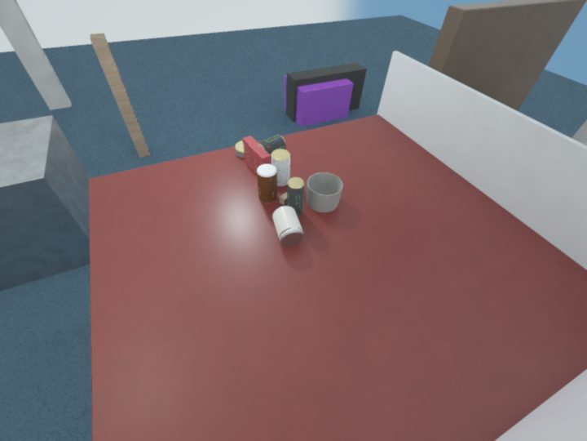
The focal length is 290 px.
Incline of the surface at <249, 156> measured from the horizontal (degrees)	90
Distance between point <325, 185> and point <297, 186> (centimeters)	20.3
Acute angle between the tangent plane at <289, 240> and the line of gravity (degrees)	0
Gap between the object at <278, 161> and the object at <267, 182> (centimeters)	3.4
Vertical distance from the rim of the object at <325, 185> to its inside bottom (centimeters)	7.7
